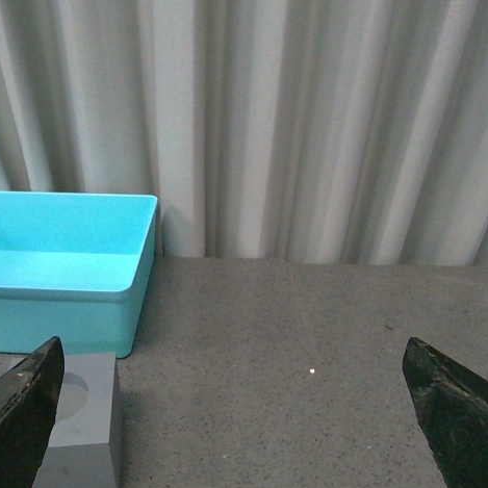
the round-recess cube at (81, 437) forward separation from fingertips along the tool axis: 110 mm
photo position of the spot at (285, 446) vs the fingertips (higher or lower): lower
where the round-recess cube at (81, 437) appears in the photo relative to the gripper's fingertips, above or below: below
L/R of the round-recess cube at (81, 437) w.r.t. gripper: left
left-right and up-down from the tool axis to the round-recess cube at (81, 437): left 85 mm, down 186 mm
